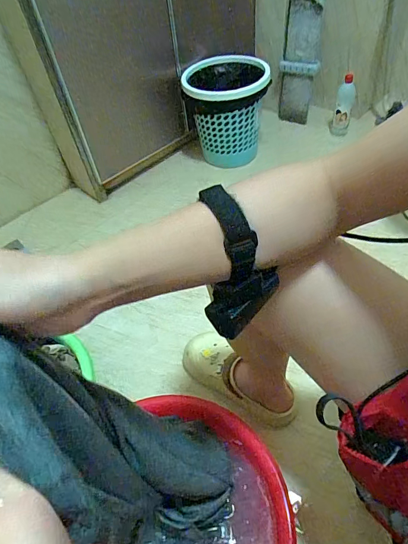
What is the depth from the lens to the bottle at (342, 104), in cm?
126.2
